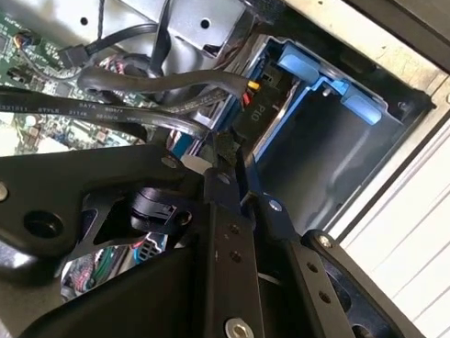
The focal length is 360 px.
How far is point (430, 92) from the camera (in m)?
0.133
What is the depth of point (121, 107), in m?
0.146
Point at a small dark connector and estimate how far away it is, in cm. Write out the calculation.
Position in the image: (73, 56)
Endpoints: (59, 60), (88, 53)
Apparent size = sqrt((88 - 59)**2 + (60 - 53)**2) = 30 px
Physical size ~ 2.0 cm
Depth = focal length * physical size / apparent size = 360 * 2.0 / 30 = 24.0 cm
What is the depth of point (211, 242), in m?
0.083
